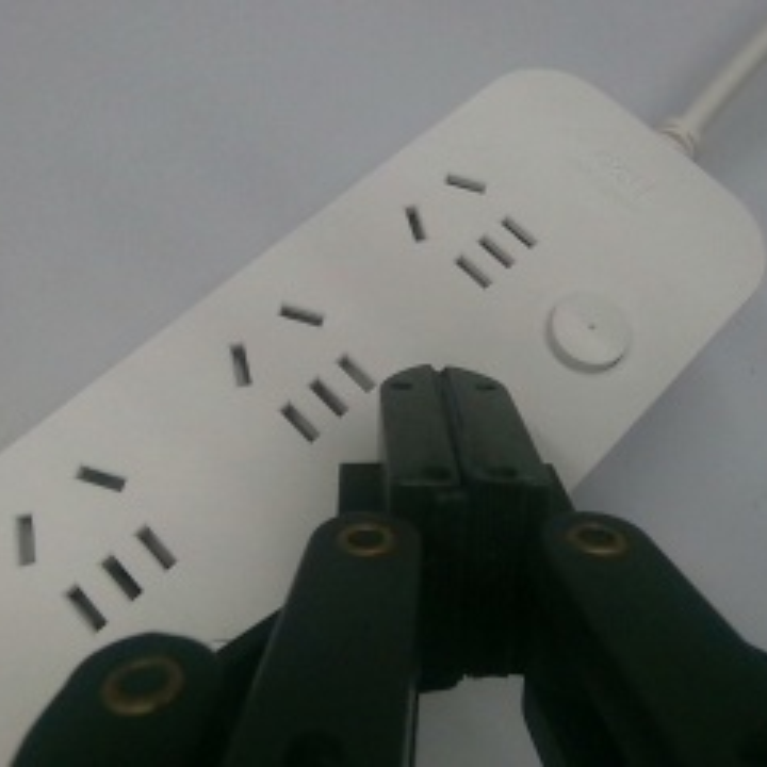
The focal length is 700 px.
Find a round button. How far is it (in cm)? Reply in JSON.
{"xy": [589, 327], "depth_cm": 12.1}
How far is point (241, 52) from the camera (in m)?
0.182
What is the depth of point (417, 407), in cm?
8.7
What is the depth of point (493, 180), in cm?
13.3
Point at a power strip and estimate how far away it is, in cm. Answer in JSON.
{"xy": [538, 257], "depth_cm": 12.7}
